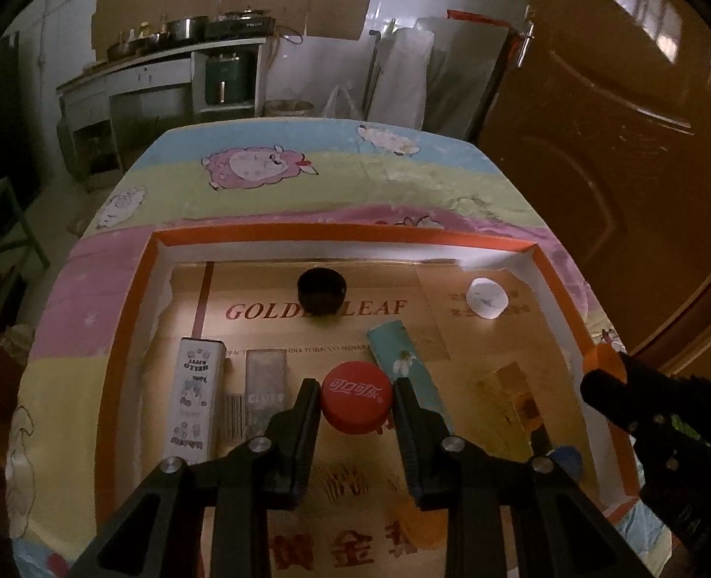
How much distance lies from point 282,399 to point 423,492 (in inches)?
3.02

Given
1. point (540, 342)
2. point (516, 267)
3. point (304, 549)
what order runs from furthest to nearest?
point (516, 267) → point (540, 342) → point (304, 549)

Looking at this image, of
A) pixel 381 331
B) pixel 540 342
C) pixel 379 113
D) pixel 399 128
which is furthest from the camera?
pixel 379 113

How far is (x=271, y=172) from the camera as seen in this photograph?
0.290 m

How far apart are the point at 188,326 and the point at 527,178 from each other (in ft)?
2.816

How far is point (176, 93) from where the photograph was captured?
118.0 centimetres

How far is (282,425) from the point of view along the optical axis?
89 mm

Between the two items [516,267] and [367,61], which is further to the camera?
[367,61]

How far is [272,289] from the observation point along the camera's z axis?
7.36 inches

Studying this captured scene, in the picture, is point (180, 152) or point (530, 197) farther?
point (530, 197)

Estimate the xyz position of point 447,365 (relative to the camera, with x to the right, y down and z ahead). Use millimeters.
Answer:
(55, 45, 169)

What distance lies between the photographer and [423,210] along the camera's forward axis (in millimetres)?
279

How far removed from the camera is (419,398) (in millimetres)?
139

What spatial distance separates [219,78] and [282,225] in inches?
59.26

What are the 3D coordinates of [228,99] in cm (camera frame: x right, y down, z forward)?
(-63.6, -96.9, 119.7)

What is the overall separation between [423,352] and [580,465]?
0.432 feet

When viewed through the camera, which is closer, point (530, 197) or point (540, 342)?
point (540, 342)

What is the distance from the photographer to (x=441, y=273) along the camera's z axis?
0.723 ft

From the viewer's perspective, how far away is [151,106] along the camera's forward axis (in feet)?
3.929

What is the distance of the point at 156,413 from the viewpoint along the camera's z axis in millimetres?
122

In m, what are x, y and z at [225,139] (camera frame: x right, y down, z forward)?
(-0.173, -0.203, 0.341)

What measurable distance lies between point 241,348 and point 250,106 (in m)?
1.518

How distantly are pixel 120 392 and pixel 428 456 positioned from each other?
144 mm
